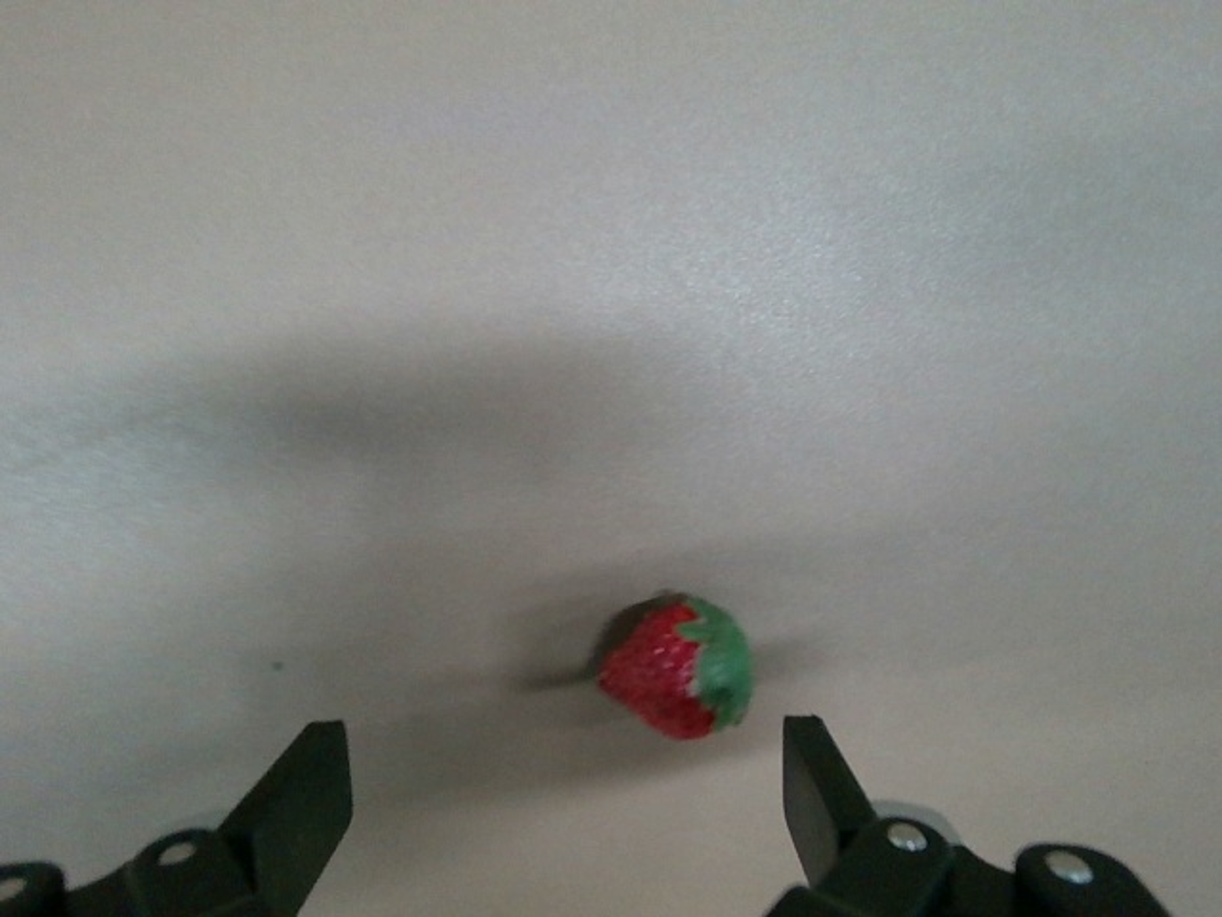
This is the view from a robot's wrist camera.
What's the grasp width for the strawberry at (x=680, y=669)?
About 0.033 metres.
